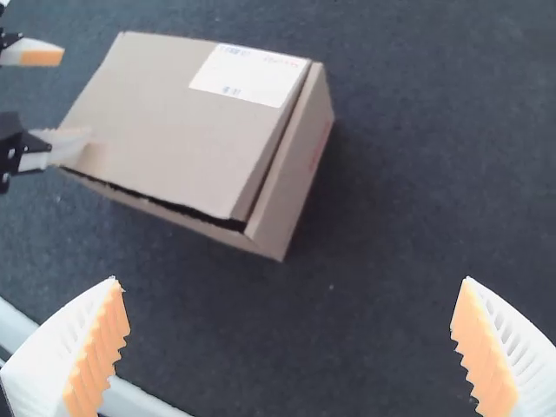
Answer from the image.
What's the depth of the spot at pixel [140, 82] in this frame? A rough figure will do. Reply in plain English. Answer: Relative to the camera, the spot at pixel [140, 82] sits at a depth of 32 centimeters.
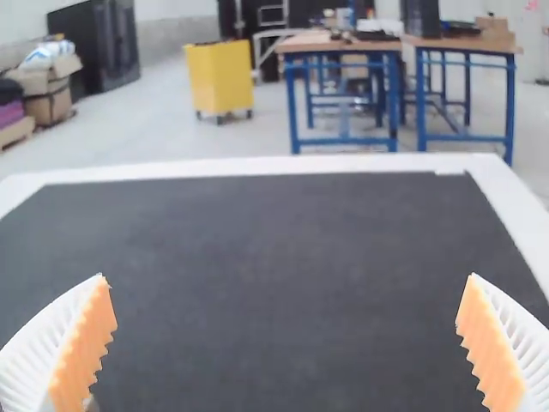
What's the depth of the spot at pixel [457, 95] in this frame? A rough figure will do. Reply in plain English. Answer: Relative to the camera, the spot at pixel [457, 95] sits at a depth of 518 centimeters.
